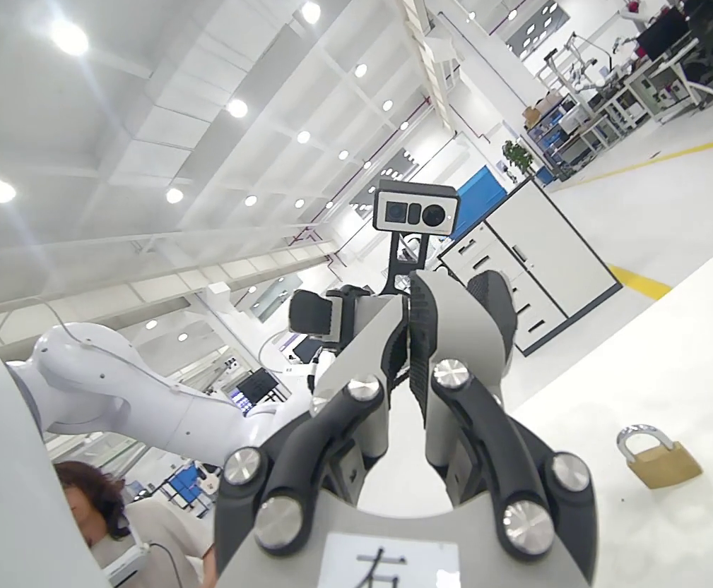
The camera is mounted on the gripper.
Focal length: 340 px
How far is the surface at (x=688, y=292) from me, looking through this camera in m? Answer in JSON. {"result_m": 0.37}
How far is the surface at (x=649, y=294) from me, looking through this camera in m? Answer in JSON. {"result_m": 1.70}
How far is the surface at (x=557, y=337) from me, looking through this camera in m? Answer in JSON. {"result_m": 2.15}
How far is the surface at (x=681, y=308) from me, looking through this camera in m? Answer in JSON. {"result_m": 0.36}
How far is the surface at (x=311, y=217) from me, looking through this camera in m? Answer in JSON. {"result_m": 6.73}
How far is the surface at (x=352, y=129) from me, looking through this camera in m? Answer in JSON. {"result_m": 5.69}
Distance of the surface at (x=397, y=164) from the lens in m? Answer in JSON. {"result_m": 6.38}
